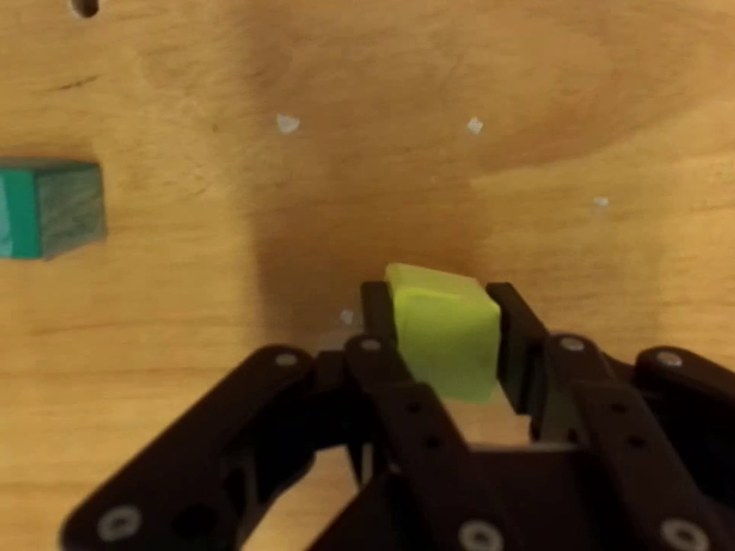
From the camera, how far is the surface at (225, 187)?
19.5 cm
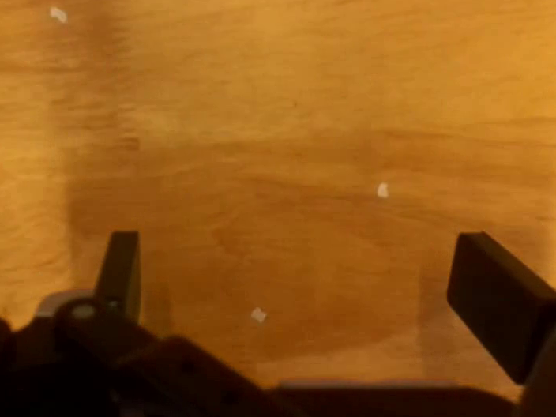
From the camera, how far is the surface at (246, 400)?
8.4 cm
